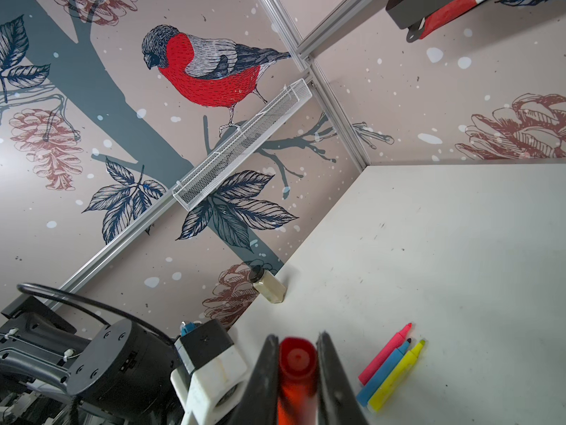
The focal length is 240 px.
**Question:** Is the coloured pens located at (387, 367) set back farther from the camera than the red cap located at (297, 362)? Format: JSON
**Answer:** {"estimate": true}

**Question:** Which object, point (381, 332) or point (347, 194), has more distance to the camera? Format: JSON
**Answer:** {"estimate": "point (347, 194)"}

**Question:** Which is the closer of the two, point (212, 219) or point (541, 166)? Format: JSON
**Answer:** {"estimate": "point (541, 166)"}

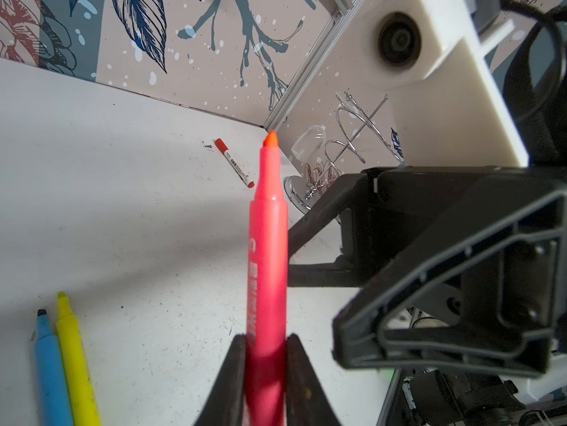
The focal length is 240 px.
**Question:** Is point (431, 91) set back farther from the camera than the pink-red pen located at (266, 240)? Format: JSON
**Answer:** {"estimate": true}

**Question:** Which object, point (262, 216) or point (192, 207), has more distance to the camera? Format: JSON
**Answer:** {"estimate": "point (192, 207)"}

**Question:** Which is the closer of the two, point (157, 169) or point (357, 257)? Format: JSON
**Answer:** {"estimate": "point (357, 257)"}

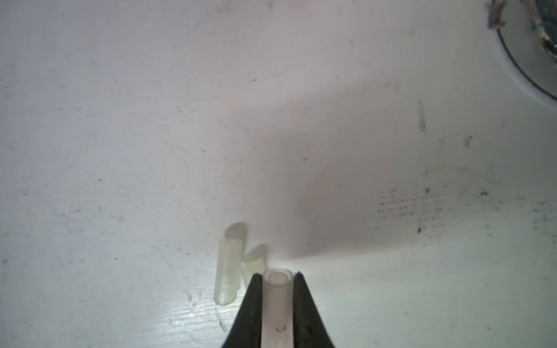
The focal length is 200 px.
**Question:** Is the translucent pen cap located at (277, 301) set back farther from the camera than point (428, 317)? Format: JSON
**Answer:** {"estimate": false}

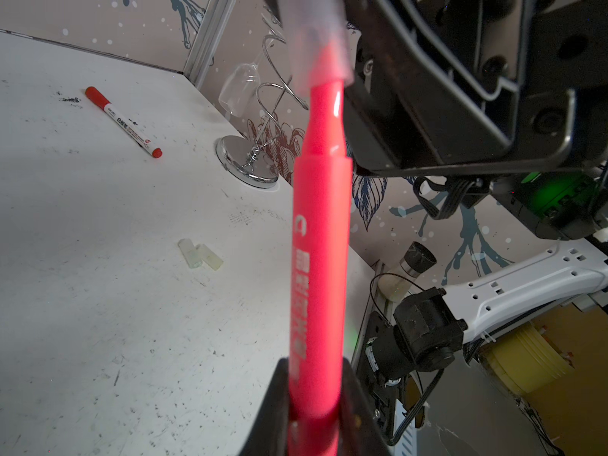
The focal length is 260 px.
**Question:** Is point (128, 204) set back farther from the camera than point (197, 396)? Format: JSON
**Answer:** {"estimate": true}

